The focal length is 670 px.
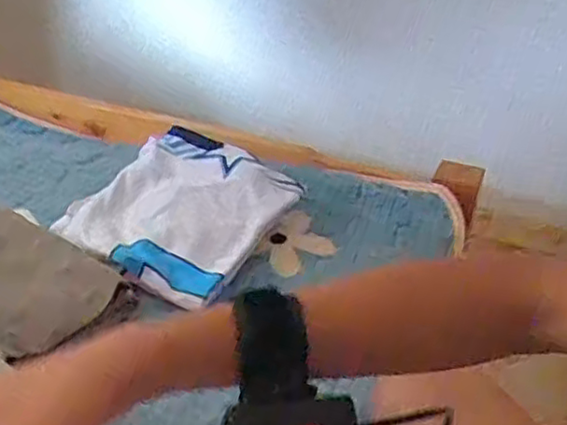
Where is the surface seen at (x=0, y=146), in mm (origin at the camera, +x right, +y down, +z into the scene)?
(-467, -109, 1110)

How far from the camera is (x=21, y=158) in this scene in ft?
3.52

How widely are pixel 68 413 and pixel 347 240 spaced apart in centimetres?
60.2

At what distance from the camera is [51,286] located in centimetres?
67.6

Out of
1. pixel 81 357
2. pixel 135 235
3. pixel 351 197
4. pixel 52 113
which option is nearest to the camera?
pixel 81 357

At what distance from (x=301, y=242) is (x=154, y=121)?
0.46m

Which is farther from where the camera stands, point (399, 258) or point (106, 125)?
point (106, 125)

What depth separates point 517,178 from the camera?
1195mm

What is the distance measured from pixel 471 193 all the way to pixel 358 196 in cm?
25.2

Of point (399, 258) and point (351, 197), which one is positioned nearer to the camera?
point (399, 258)

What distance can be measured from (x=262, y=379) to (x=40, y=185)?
0.76 m

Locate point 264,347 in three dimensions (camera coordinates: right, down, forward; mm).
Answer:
(-10, 71, 350)

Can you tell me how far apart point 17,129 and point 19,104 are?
8.9 cm

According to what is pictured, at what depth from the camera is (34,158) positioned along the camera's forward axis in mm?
1086

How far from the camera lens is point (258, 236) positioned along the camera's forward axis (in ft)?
2.82

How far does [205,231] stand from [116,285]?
154mm

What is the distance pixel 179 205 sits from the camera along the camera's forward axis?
32.02 inches

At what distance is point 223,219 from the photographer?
839 mm

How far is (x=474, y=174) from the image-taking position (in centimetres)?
110.8

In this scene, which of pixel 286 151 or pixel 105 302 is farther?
pixel 286 151

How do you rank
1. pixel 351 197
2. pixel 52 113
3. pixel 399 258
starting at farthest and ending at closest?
pixel 52 113
pixel 351 197
pixel 399 258

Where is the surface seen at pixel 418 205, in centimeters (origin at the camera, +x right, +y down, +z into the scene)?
(20.0, -1.0, 98.1)

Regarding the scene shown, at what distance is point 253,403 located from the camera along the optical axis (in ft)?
1.15
